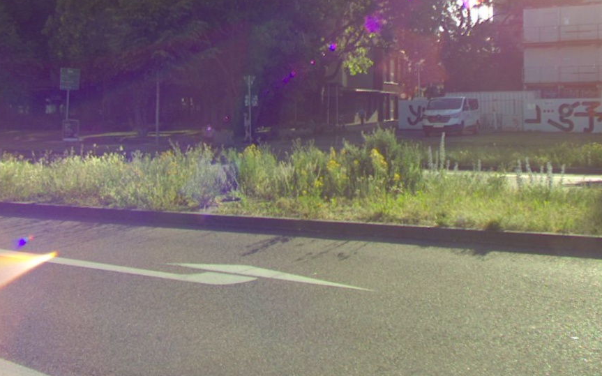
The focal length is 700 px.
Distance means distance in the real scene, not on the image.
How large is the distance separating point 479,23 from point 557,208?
156 ft

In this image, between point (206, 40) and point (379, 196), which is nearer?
point (379, 196)

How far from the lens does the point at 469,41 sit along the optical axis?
5317cm

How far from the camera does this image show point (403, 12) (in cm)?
4736

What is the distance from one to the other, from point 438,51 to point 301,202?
5002cm

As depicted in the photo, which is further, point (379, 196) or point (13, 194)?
point (13, 194)

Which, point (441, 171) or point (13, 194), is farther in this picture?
point (441, 171)

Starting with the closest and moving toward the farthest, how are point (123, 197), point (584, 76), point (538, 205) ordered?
point (538, 205) < point (123, 197) < point (584, 76)

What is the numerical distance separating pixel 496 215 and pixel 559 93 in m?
46.7

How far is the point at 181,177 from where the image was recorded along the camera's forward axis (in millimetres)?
10882

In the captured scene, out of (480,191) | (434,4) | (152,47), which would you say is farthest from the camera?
(434,4)

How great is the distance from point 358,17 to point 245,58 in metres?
15.7

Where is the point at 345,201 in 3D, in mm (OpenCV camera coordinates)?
(543, 157, 8931)

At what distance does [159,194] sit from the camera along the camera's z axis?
9810 millimetres

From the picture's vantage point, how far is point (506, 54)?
59185mm

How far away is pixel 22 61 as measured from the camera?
32940 millimetres

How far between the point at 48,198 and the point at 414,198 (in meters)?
5.22

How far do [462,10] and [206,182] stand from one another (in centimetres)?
5175

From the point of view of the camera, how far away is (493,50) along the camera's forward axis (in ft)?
174

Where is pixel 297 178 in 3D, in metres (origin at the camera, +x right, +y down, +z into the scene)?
(-0.07, -0.14, 10.93)

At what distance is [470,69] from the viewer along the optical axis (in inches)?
2127

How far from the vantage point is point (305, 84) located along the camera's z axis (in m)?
36.3

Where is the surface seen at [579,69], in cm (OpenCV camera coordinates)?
(1946, -819, 5015)
